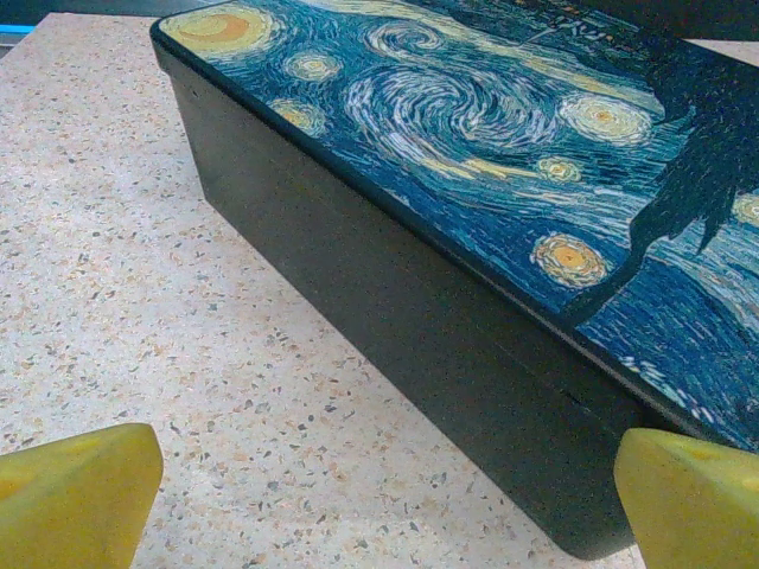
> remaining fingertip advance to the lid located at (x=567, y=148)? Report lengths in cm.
7.8
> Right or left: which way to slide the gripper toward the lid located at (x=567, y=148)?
right
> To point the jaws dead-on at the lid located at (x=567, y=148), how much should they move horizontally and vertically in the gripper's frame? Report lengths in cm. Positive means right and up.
5.5, 4.6
